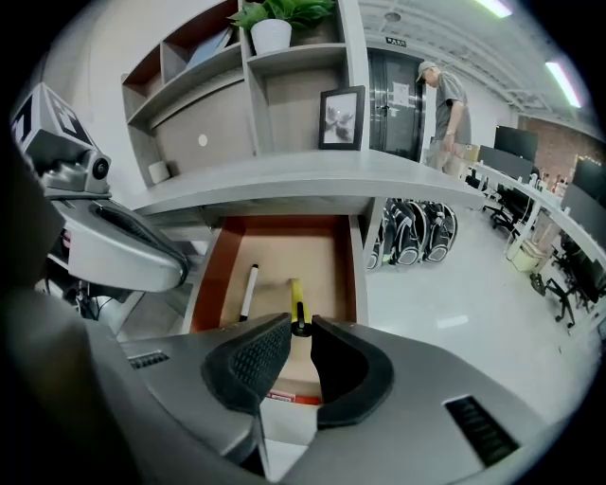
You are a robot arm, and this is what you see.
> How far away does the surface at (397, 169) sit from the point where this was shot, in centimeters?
10.8 centimeters
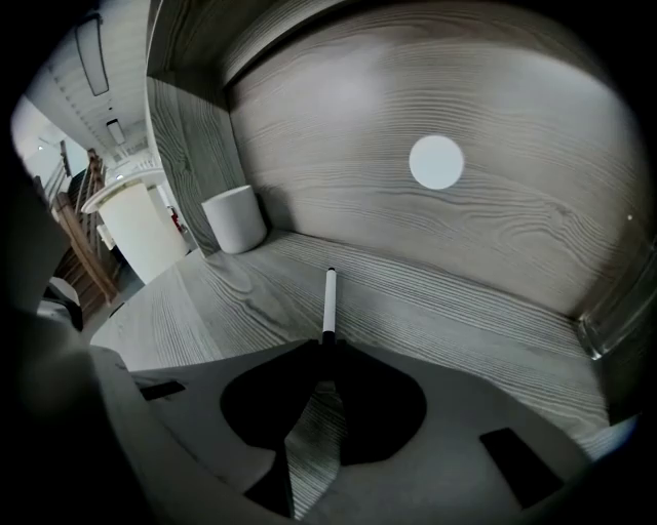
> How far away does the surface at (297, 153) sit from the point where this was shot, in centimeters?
17.0 centimeters
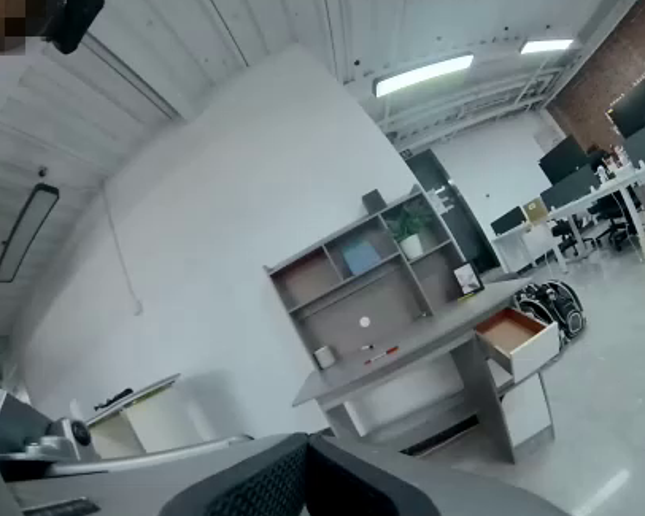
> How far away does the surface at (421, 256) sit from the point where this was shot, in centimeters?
108.7 centimeters
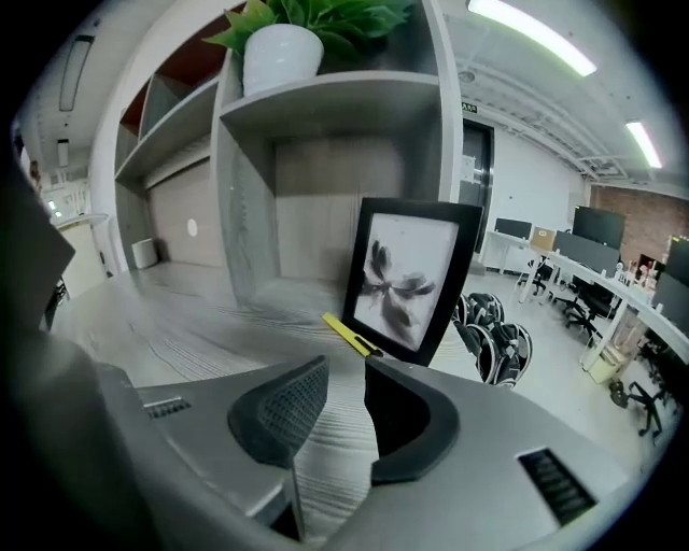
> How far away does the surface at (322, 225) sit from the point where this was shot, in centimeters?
28.2 centimeters
